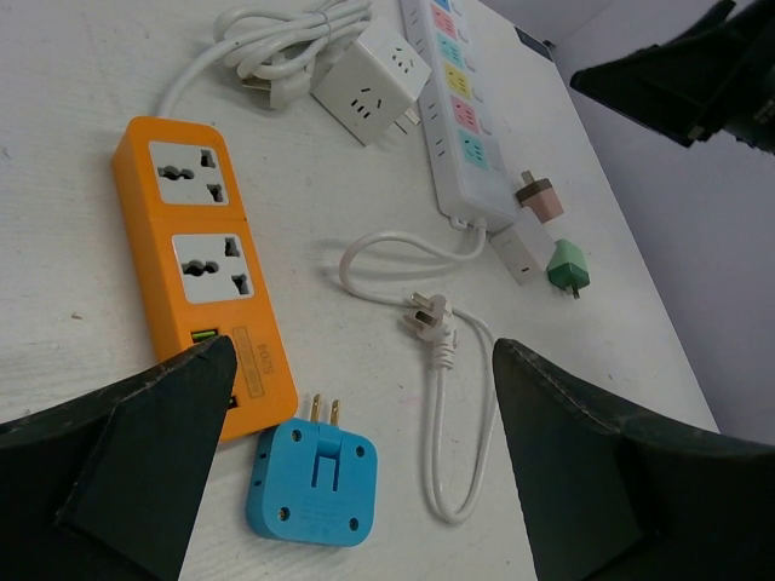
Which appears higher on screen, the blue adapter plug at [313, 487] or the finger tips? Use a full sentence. The finger tips are higher in the image.
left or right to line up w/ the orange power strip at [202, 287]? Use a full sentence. To line up with the orange power strip at [202, 287], the gripper must shift left.
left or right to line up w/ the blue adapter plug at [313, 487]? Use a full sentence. To line up with the blue adapter plug at [313, 487], the gripper must shift left.
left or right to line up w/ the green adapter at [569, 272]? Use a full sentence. To line up with the green adapter at [569, 272], the gripper must shift right.
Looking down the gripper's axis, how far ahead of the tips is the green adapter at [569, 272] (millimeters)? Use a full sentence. To be level with the green adapter at [569, 272], the gripper must still advance 247 mm.
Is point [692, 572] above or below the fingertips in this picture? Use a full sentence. Point [692, 572] appears below the fingertips in the picture.
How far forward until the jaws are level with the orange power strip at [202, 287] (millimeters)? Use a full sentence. The approach-axis offset between the TCP and the orange power strip at [202, 287] is 57 mm.
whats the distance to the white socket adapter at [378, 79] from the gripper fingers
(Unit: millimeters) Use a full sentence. The white socket adapter at [378, 79] sits 250 mm from the gripper's fingertips.
